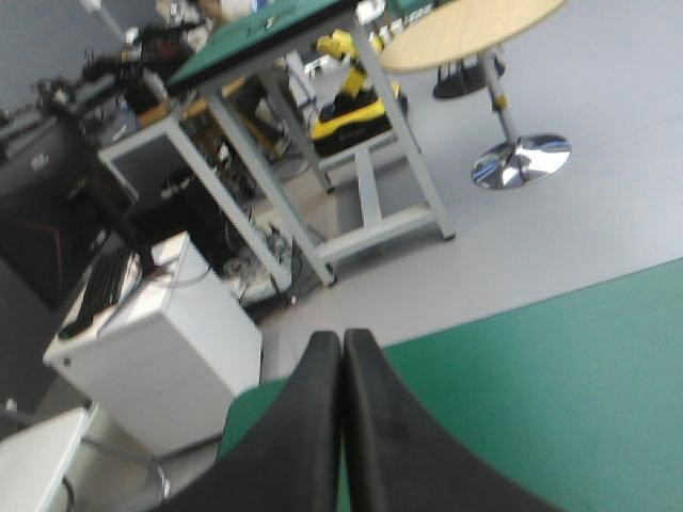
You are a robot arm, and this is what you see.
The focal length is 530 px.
From where this photo was taken, how far away is the spot at (244, 495)?
0.2 feet

between the spot at (503, 233) and the spot at (124, 396) which is further from camera
the spot at (503, 233)

distance from camera to the spot at (429, 463)?
0.2 feet

Estimate how far from the lens the spot at (482, 129) is.
8.9 feet

distance from camera to the spot at (16, 45)?
9.6 feet

